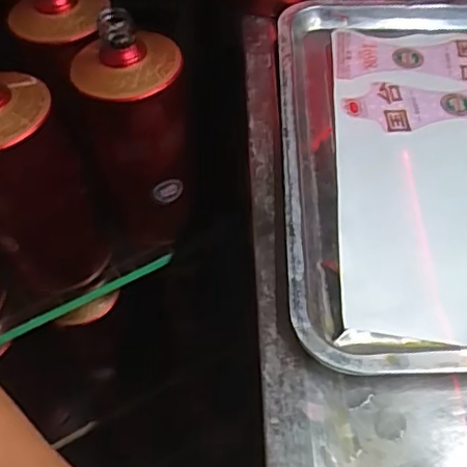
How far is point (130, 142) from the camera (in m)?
0.441
